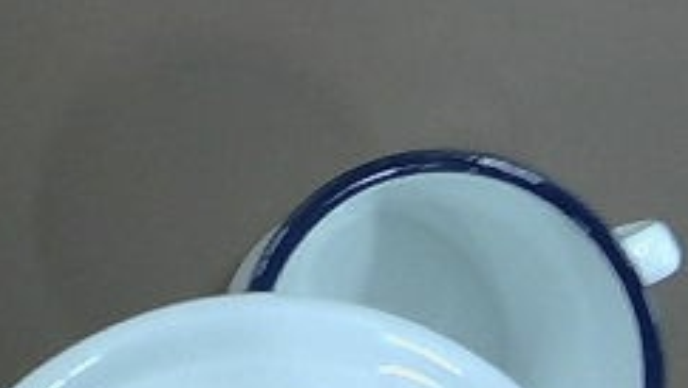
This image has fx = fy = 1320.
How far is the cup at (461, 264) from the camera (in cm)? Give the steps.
True size ≈ 10.0 cm
Edge pixels: (320, 187), (660, 373)
Size in the image = sqrt((660 - 320)^2 + (373 - 187)^2) = 388 px
Distance = focal length * true size / size in the image = 1320 * 10.0 / 388 = 34.0 cm
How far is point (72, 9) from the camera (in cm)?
43.5
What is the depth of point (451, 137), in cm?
44.1
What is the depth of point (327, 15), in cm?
44.3
